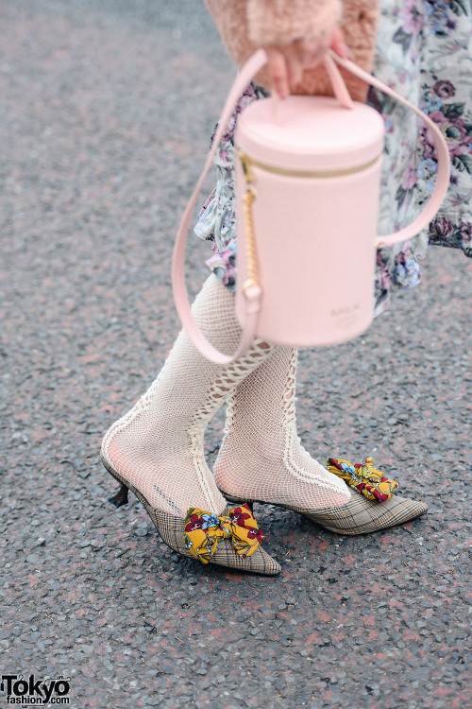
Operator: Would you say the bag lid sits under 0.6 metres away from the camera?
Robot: no
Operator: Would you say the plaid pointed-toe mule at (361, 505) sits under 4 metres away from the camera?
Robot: yes
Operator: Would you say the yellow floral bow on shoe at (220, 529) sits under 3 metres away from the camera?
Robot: yes
